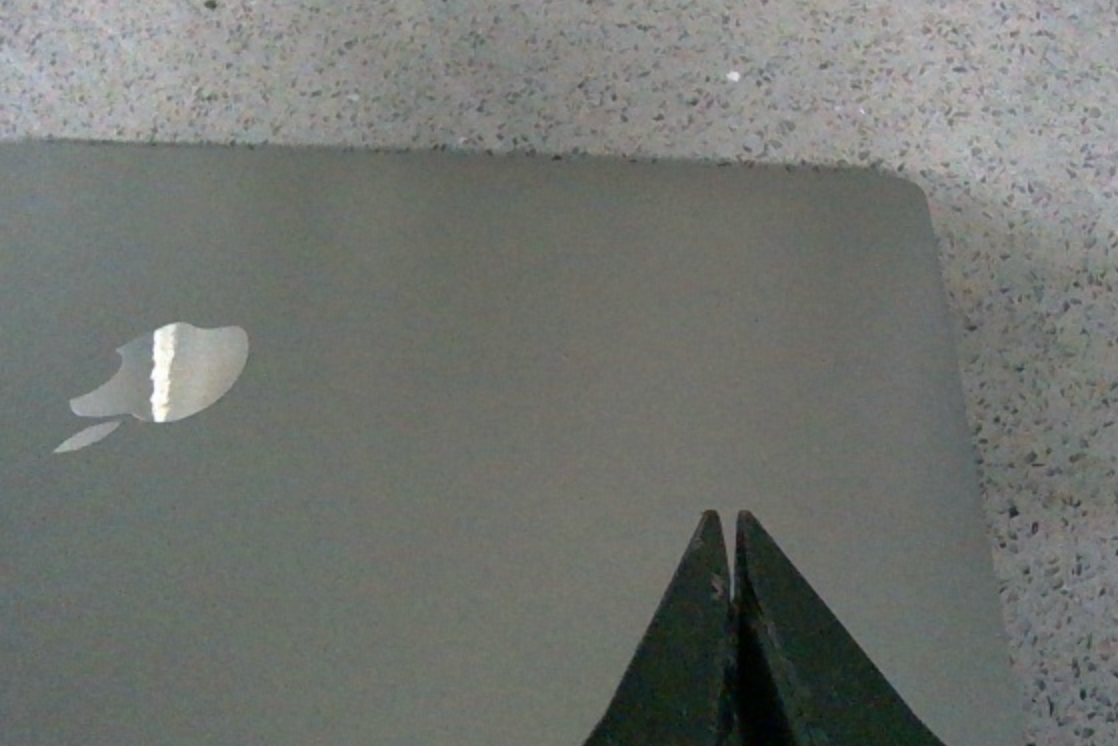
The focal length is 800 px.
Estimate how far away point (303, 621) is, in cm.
19.9
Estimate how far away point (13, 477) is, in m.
0.226
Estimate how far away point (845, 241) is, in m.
0.217
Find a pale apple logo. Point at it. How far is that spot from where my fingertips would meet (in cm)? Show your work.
Where the fingertips would meet: at (703, 532), depth ≈ 10.0 cm
Pale apple logo: at (175, 369), depth ≈ 23.1 cm
Forward = object depth - fingertip depth = 23.1 - 10.0 = 13.1 cm
Right of the fingertips ≈ -14.4 cm
Down from the fingertips ≈ -1.8 cm
Straight-line distance = √(forward² + right² + down²) = √(13.1² + (-14.4)² + (-1.8)²) = 19.6 cm
